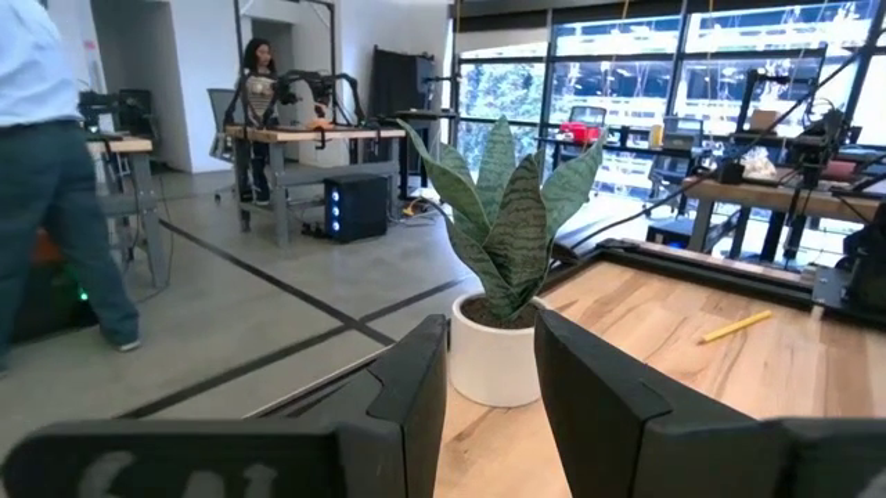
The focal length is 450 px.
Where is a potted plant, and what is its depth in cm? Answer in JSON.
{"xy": [512, 212], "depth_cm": 32.4}
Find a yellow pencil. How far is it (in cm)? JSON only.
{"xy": [730, 329], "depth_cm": 56.3}
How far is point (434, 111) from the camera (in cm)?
483.3
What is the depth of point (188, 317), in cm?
235.0
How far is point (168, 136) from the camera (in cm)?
511.2
